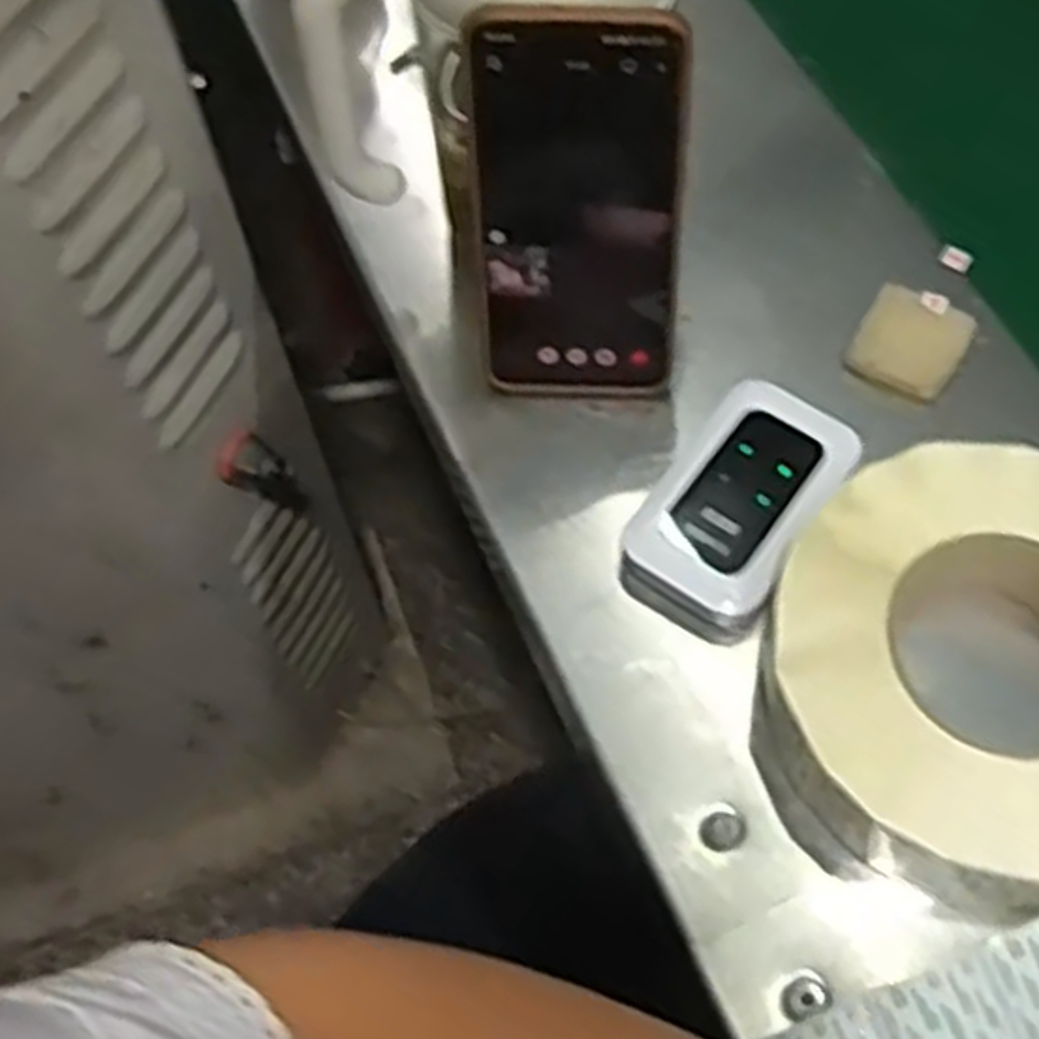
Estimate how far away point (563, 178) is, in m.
0.452
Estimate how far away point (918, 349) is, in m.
0.510
